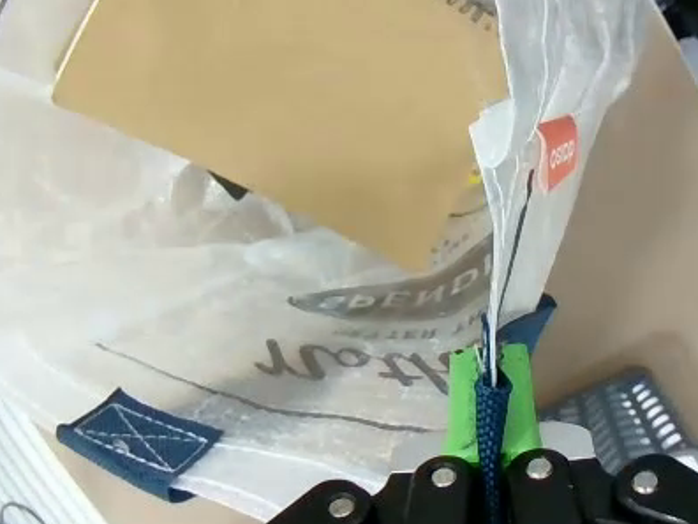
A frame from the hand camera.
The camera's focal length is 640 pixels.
The surface at (85, 161): more than 40 centimeters from the lens or not? Return a boolean.

false

please estimate depth for the surface at (101, 224)
(in cm) Use a full sentence.

The camera is separated from the surface at (101, 224) by 30.7 centimeters.

which one closer to camera, the surface at (152, 521) or the surface at (586, 463)? Use a full sentence.

Of the surface at (152, 521) and the surface at (586, 463), the camera is closer to the surface at (586, 463).

Please estimate how far the surface at (101, 224) lies from the surface at (577, 247). (in cm) Use a full sentence.

Going straight from the surface at (101, 224) to the surface at (577, 247) covers 28.1 centimeters.

How far off is the surface at (221, 224) from whoever took this picture in cm? Use a full sentence.

The surface at (221, 224) appears at a camera distance of 34.1 centimeters.

Not the pixel distance, the real one: how far is the surface at (392, 140) from the surface at (221, 224) in cm? Use a full sentence.

The surface at (221, 224) lies at a distance from the surface at (392, 140) of about 10.2 centimeters.

